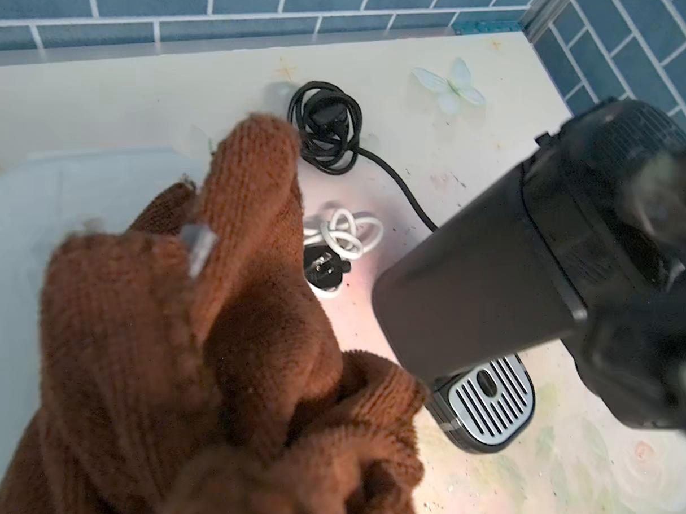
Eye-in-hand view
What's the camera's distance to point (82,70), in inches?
15.3 inches.

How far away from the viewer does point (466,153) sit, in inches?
21.7 inches.

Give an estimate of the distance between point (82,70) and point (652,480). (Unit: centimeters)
76.9 centimeters.

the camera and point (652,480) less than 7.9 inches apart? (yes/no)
No.

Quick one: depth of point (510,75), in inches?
25.9 inches.

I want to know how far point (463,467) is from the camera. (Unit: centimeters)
37.7 centimeters.

